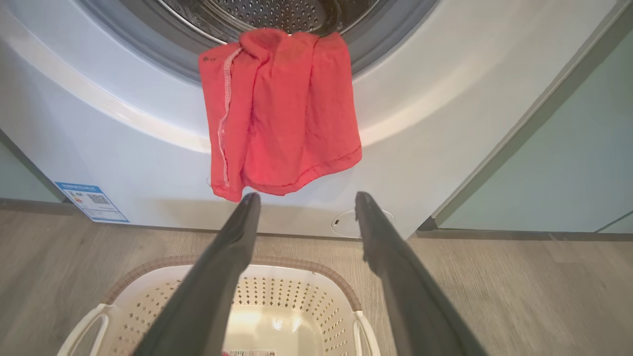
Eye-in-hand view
**Question:** To centre the washing machine seen at x=444, y=124 in the frame, would a left or right pan of the camera help?
**Answer:** right

**Question:** Swinging the camera to the right, is the washing machine seen at x=444, y=124 lost from view later or earlier than the middle of the current shot?
**Answer:** later

